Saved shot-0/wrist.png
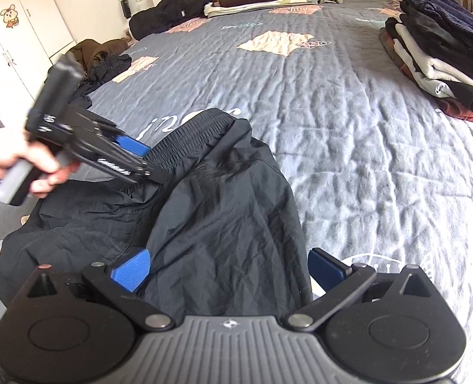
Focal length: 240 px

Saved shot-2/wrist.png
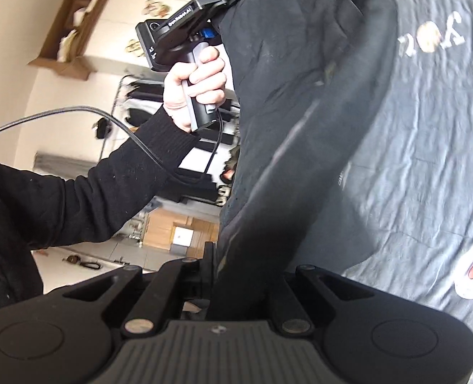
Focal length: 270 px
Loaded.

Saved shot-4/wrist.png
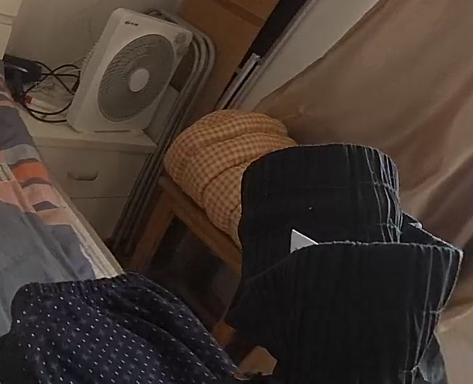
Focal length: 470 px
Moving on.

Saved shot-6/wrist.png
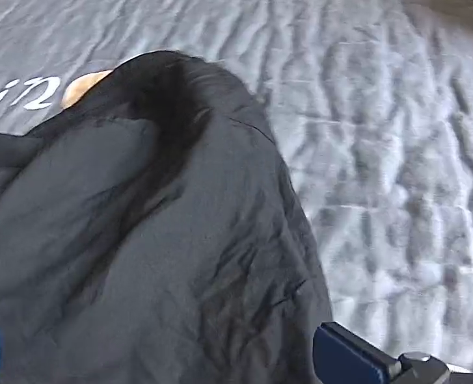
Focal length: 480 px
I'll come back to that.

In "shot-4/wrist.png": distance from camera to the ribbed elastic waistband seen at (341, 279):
8 cm
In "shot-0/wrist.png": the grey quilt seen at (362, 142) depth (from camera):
29 cm
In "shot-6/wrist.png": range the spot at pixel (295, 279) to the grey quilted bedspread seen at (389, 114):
18 cm
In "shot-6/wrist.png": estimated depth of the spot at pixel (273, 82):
41 cm
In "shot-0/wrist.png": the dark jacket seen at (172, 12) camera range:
102 cm
